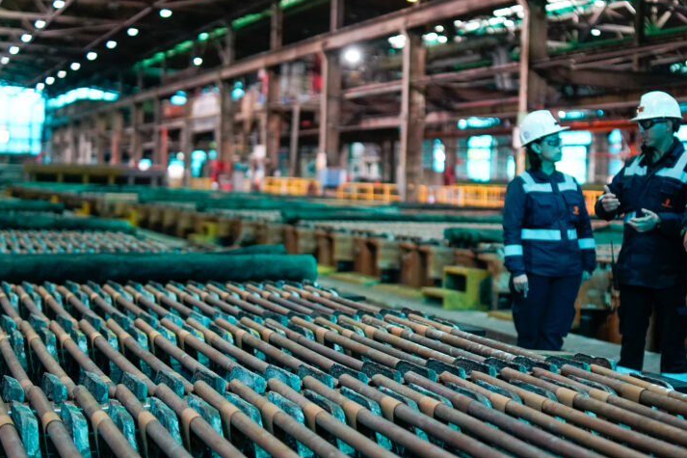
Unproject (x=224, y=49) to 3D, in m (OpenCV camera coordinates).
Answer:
(-4.65, -7.07, 35.86)

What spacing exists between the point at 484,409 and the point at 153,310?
206cm

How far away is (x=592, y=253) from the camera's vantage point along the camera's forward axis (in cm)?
493

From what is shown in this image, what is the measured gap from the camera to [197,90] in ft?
132

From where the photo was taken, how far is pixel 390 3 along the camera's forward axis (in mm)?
29027

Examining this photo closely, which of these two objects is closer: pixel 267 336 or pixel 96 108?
pixel 267 336

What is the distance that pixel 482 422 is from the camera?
7.07 ft

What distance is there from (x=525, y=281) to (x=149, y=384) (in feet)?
8.88

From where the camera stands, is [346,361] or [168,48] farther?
[168,48]

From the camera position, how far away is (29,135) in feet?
214

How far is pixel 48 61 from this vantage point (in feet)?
154

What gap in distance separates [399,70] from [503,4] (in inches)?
430

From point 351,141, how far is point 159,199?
18482 millimetres

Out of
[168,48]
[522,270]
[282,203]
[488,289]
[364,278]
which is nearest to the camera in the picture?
[522,270]

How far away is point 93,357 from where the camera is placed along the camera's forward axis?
10.8 ft

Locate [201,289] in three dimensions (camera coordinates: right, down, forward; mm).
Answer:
(-718, 309, 4651)

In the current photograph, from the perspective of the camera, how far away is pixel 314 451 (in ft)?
6.58

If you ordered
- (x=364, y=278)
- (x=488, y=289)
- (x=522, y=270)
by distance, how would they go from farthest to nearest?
(x=364, y=278), (x=488, y=289), (x=522, y=270)

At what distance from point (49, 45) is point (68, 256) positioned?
128ft

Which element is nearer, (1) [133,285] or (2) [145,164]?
(1) [133,285]

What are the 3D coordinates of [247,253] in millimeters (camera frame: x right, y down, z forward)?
(-581, 146, 5518)

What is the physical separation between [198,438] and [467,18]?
1920 cm

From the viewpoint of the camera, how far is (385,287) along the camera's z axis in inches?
366
